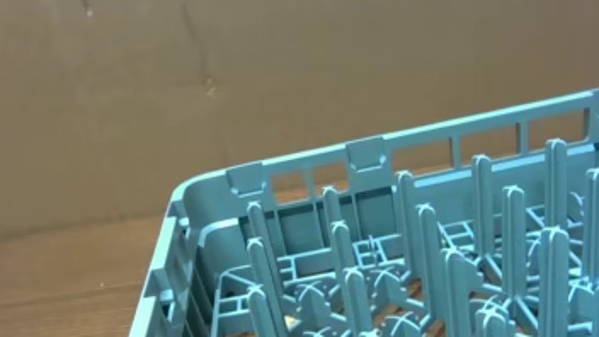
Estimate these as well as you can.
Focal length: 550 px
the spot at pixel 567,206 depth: 41.4 cm
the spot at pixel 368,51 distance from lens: 57.7 cm
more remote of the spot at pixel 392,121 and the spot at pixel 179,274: The spot at pixel 392,121
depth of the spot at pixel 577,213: 43.2 cm
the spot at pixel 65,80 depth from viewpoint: 60.1 cm
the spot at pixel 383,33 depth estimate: 57.0 cm
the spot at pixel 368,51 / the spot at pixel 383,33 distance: 2.3 cm
